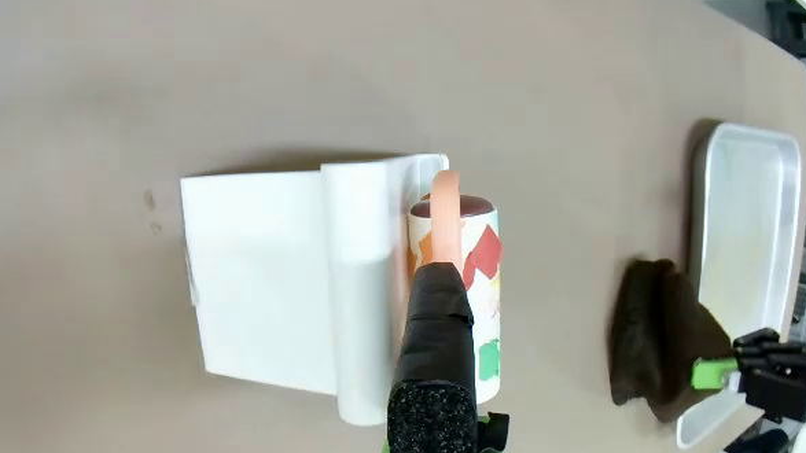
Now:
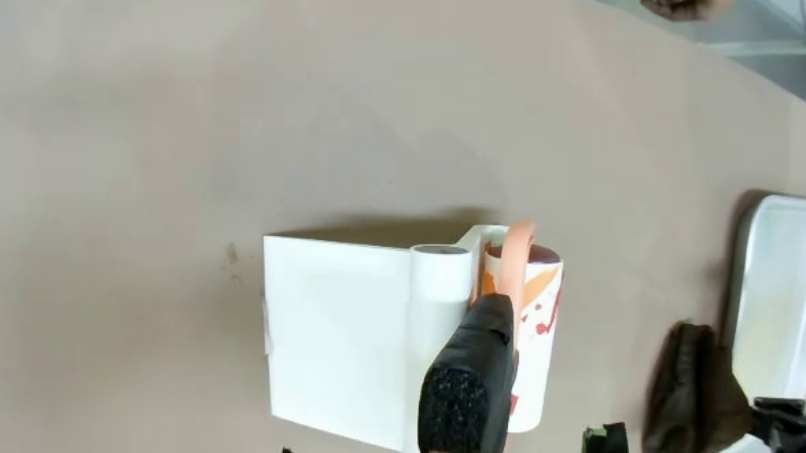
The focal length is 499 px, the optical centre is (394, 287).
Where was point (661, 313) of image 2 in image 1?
[616, 245]
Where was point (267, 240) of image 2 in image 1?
[183, 184]
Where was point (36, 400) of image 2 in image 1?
out of view
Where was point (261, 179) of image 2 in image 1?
[174, 122]
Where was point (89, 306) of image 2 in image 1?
[13, 271]
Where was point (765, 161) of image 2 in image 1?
[717, 90]
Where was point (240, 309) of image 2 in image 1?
[163, 260]
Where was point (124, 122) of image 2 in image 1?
[36, 80]
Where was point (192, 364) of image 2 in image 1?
[119, 322]
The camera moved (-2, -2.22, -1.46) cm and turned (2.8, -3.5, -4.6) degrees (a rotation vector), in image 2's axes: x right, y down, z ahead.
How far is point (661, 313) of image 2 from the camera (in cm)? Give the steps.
In image 1: (616, 245)
Lens distortion: too large to triangulate
Estimated depth ≈ 38.7 cm
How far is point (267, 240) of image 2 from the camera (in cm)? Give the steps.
In image 1: (183, 184)
Lens distortion: too large to triangulate
Estimated depth ≈ 24.6 cm
